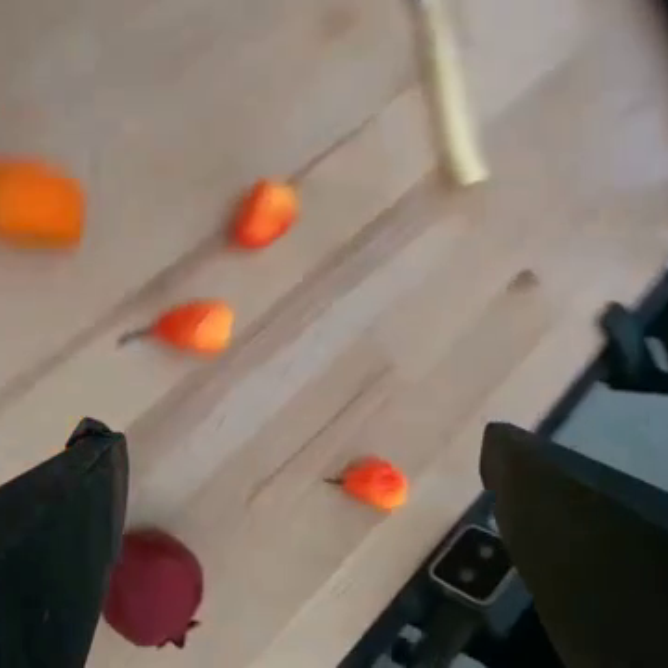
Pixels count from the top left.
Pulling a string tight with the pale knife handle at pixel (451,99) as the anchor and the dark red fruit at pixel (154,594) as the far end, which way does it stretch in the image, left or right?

left

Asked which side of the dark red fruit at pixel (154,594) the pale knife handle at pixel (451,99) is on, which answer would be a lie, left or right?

left

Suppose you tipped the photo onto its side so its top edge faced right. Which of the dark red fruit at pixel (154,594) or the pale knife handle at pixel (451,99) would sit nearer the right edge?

the pale knife handle

